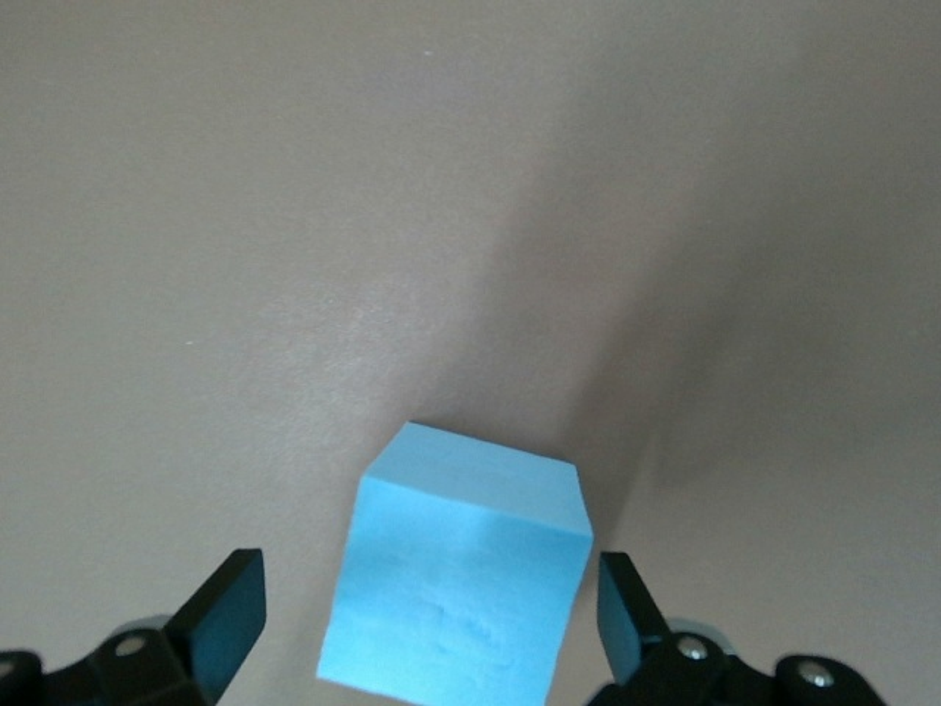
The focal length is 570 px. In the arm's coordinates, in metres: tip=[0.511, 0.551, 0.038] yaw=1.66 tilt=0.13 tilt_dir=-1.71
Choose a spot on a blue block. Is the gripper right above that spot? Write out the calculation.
Blue block: pixel (468, 544)
Spot straight below the gripper: (436, 562)
Error right in the picture ~ 0.012 m
Error up in the picture ~ 0.015 m
Picture right, in the arm's axes = (cos(yaw), sin(yaw)) = (cos(1.66), sin(1.66)) = (-0.089, 0.996)
Picture up, in the arm's axes = (-sin(yaw), cos(yaw)) = (-0.996, -0.089)
Move = error right * picture right + error up * picture up = 0.012 * (-0.089, 0.996) + 0.015 * (-0.996, -0.089) = (-0.016, 0.011) m
New position = tip + move = (0.511, 0.551) + (-0.016, 0.011) = (0.495, 0.562) m
Length of the move = sqrt((-0.016)**2 + 0.011**2) = 0.019 m
Lined up (within 0.02 m)? 0.019 < 0.02, so yes
